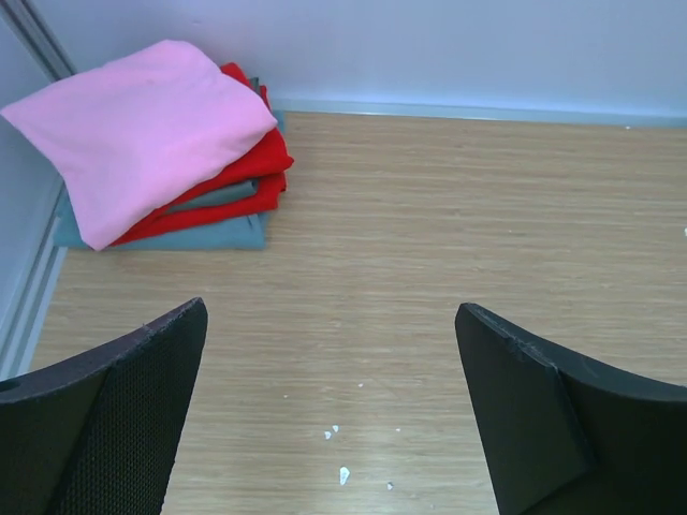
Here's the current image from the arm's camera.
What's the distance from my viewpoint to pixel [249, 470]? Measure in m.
0.42 metres
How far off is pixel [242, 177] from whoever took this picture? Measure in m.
0.46 metres
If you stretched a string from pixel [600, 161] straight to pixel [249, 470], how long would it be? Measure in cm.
61 centimetres
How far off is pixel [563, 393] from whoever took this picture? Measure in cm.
8 centimetres
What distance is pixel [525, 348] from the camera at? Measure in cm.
10 centimetres
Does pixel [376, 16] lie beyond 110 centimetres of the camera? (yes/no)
no
